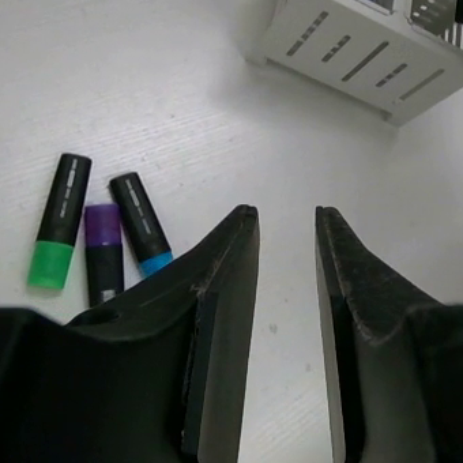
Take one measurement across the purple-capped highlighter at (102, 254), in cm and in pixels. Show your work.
Actual size ~ 2.5 cm
Opposite edges: (85, 255), (121, 253)
Size in the image = sqrt((121 - 85)**2 + (255 - 253)**2) = 36 px
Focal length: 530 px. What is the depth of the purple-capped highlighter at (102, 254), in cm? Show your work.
Distance = focal length * actual size / size in the image = 530 * 2.5 / 36 = 36.8 cm
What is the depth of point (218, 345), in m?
0.089
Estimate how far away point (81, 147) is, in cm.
43.3
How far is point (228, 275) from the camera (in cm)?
9.8
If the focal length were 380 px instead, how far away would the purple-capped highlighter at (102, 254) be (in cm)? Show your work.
Distance = focal length * actual size / size in the image = 380 * 2.5 / 36 = 26.4 cm
